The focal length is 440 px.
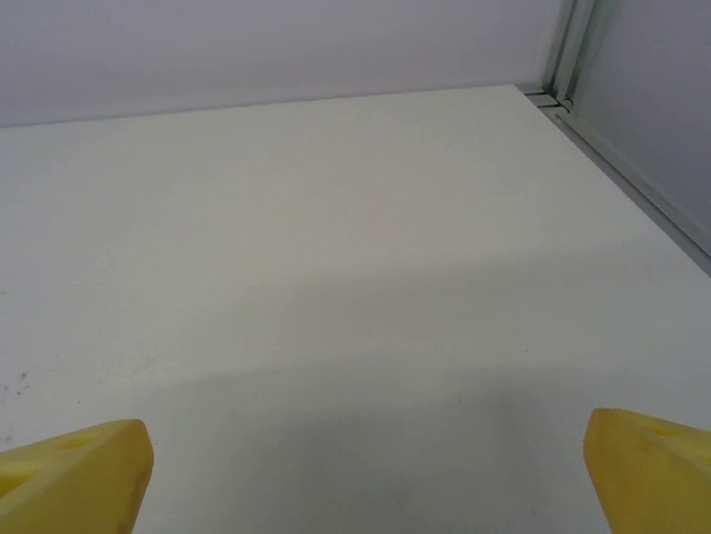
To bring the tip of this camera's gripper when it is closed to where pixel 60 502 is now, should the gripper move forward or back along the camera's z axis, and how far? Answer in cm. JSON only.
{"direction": "back", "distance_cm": 2.5}

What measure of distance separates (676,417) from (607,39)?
31.9 centimetres

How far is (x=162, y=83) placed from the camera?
1.247 ft

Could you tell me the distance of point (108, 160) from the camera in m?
0.310

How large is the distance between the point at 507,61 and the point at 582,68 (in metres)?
0.065

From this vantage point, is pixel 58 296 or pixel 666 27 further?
pixel 666 27

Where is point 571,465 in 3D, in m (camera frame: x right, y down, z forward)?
(0.078, 0.073, 0.158)

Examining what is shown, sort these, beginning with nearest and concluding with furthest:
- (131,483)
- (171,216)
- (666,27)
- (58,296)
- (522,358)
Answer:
(131,483)
(522,358)
(58,296)
(171,216)
(666,27)

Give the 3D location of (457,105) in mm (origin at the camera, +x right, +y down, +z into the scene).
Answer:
(83, -135, 363)

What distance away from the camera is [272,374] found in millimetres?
186

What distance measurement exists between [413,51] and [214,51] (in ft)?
0.548

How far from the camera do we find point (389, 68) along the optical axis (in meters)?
0.373

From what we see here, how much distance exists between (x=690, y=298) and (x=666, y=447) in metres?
0.181

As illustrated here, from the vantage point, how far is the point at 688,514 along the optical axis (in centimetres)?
6.7

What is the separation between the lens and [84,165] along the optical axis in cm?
30.7

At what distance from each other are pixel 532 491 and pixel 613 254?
0.144 m

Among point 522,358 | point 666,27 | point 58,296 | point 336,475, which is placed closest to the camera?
point 336,475

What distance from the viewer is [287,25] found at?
347 mm

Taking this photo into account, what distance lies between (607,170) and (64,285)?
13.79 inches

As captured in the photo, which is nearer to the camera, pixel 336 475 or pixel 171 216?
pixel 336 475

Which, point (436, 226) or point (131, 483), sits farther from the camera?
point (436, 226)

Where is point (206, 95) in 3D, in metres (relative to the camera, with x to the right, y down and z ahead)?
(-0.136, -0.154, 0.388)

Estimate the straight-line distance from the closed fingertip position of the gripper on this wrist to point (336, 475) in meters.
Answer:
0.075

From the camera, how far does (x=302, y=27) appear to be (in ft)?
1.144

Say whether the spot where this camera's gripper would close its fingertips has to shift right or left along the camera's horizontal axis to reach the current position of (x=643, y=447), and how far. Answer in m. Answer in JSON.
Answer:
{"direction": "right", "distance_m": 0.049}

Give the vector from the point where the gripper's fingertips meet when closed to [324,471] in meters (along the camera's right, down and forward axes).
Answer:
(-0.013, 0.039, 0.064)

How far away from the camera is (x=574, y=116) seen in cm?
37.5
